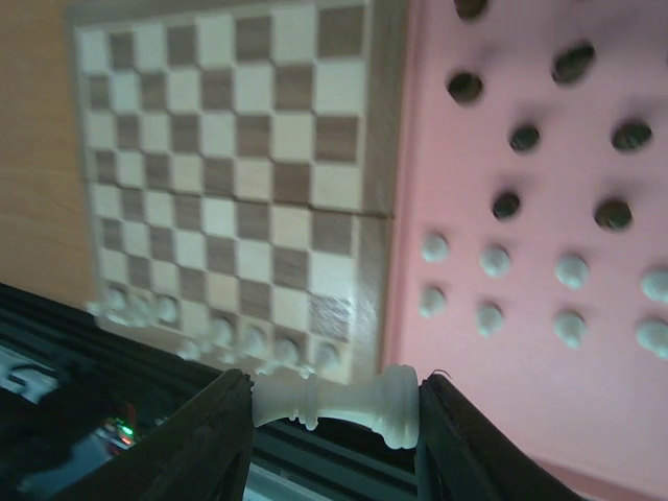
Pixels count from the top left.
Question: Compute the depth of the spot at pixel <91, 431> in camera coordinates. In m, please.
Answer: That's 0.405 m.

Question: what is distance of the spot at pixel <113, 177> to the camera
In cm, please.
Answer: Depth: 34.2 cm.

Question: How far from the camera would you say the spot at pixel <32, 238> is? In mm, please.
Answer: The spot at pixel <32, 238> sits about 458 mm away.

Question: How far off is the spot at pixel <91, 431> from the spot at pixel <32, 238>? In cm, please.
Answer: It comes to 22.5 cm.

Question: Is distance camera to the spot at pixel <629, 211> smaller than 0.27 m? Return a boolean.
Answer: true

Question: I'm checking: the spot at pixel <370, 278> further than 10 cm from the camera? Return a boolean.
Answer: true

